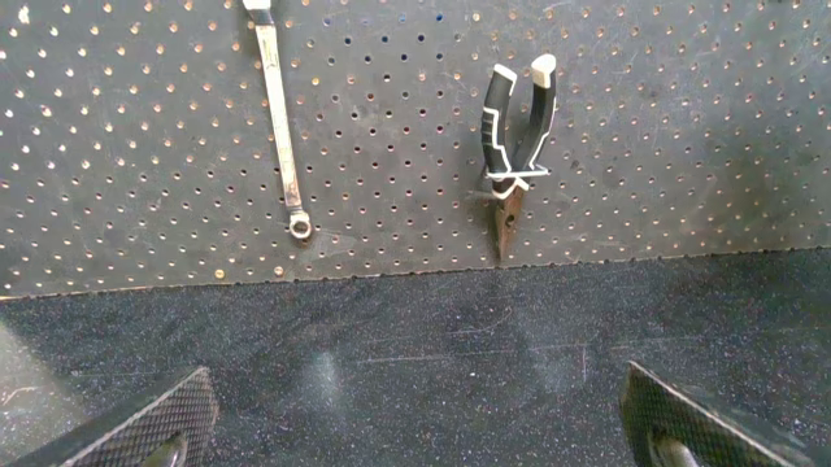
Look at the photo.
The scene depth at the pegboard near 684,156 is 34.7 cm.
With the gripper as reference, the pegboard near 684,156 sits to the right.
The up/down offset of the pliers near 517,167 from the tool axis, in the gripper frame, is 2.1 cm down.
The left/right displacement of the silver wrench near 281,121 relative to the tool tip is 10.9 cm to the left.
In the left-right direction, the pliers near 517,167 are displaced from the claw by 6.7 cm to the right.
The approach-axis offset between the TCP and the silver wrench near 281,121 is 23.9 cm.
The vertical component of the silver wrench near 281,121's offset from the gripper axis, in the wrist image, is 1.1 cm up.
